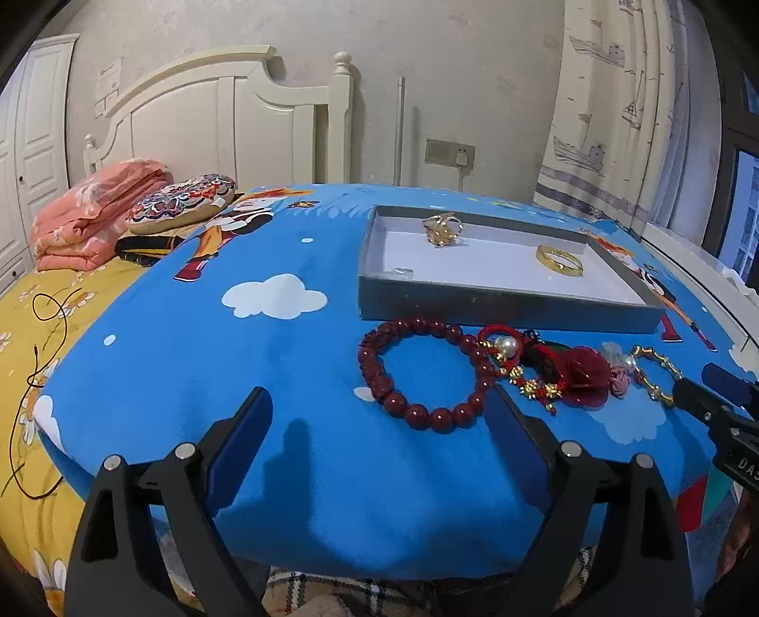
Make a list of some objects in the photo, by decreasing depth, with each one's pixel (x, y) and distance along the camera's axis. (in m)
- white wooden headboard: [221, 110], 0.789 m
- colorful patterned pillow: [199, 199], 0.623 m
- gold ring: [544, 252], 0.306 m
- gold hair claw clip: [439, 232], 0.304 m
- gray box: [492, 274], 0.258 m
- red bracelet with pearl: [507, 350], 0.166 m
- dark red beaded bracelet: [381, 386], 0.142 m

